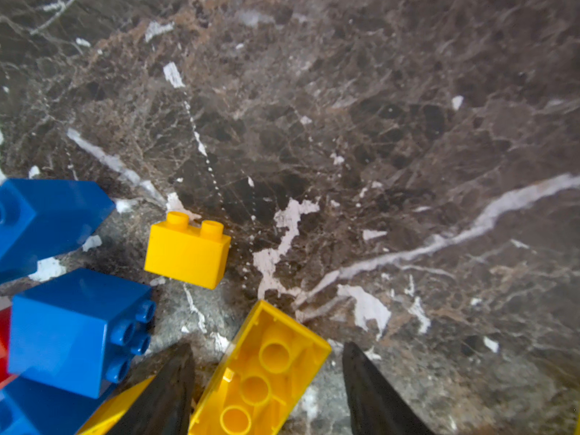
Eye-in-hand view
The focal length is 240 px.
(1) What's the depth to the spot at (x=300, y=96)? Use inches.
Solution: About 4.2 inches from the camera.
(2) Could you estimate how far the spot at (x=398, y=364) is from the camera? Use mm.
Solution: Roughly 121 millimeters from the viewpoint.
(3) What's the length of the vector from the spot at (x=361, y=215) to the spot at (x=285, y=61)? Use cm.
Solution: ~7.1 centimeters
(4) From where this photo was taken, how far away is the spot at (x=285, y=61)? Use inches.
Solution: Looks like 4.2 inches.
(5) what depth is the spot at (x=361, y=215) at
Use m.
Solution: Depth: 0.113 meters.
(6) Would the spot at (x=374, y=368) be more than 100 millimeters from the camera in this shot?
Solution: No
